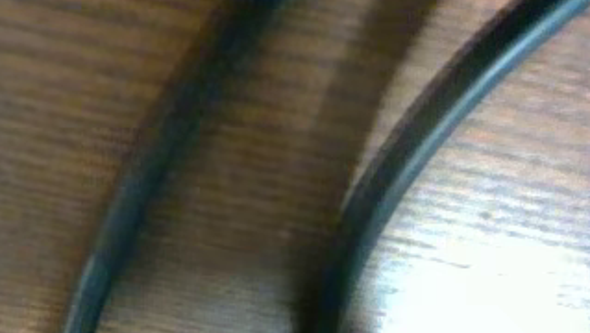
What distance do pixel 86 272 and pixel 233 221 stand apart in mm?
22

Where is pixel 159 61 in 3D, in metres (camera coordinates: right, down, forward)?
(-0.017, -0.013, 0.074)

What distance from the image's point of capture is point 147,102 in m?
0.075

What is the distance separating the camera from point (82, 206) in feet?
0.254

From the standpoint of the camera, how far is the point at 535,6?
0.077m

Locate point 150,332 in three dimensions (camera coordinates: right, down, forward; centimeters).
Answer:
(-2.1, 2.4, 8.5)

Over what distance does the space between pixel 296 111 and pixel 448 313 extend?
0.124 ft

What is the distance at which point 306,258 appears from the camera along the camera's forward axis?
0.085 meters

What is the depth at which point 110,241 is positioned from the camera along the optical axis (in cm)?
7.9

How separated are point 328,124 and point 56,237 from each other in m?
0.040

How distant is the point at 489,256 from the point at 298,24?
0.137 ft

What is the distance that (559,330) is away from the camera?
9.3 centimetres

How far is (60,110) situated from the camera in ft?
0.242

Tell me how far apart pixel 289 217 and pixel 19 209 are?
37mm

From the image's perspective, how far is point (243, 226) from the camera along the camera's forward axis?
8.2cm

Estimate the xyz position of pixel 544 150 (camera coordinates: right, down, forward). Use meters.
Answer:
(0.032, -0.002, 0.084)

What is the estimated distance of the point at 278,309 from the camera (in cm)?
8.7
